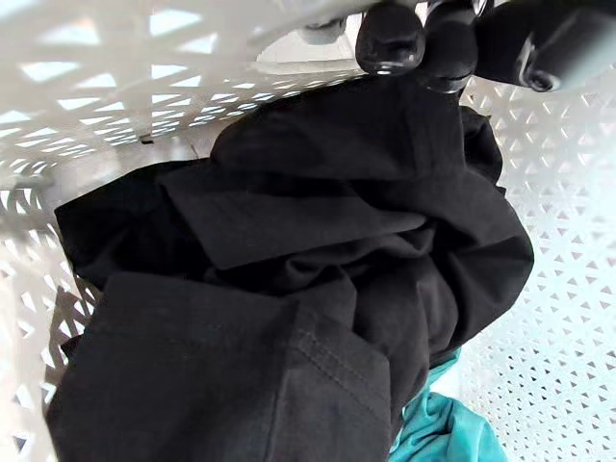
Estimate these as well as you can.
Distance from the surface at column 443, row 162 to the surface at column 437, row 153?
Around 0.4 cm, point to point.
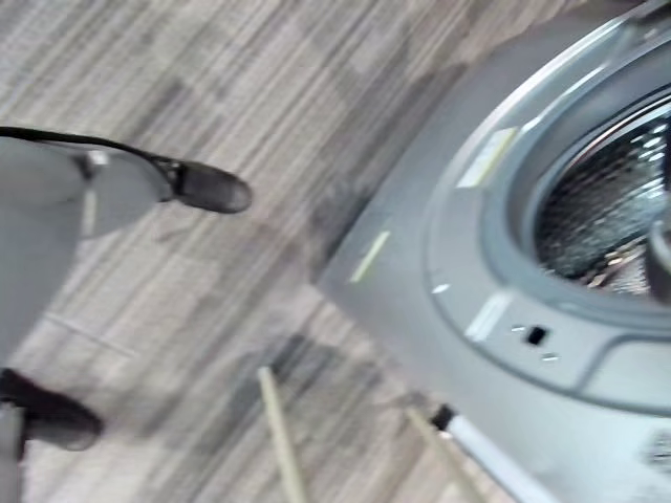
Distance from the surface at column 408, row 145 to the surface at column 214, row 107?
Around 39.3 cm, point to point.
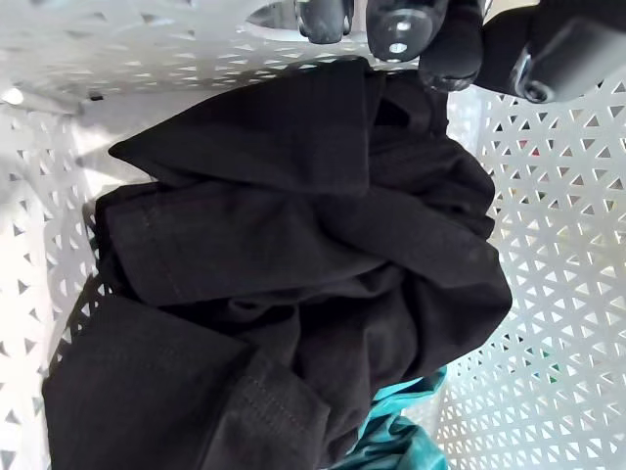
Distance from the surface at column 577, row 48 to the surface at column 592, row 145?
Around 12.9 cm, point to point.
